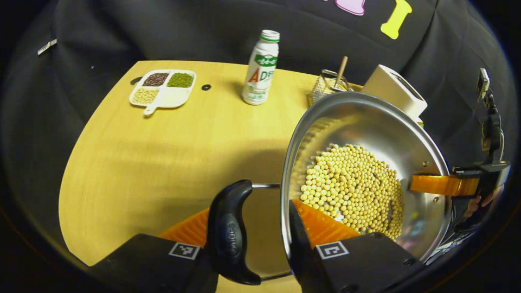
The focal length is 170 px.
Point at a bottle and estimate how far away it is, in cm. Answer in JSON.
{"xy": [264, 53], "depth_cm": 32.0}
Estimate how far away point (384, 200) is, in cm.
17.5
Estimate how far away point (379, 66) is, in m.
0.454
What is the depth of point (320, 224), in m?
0.091
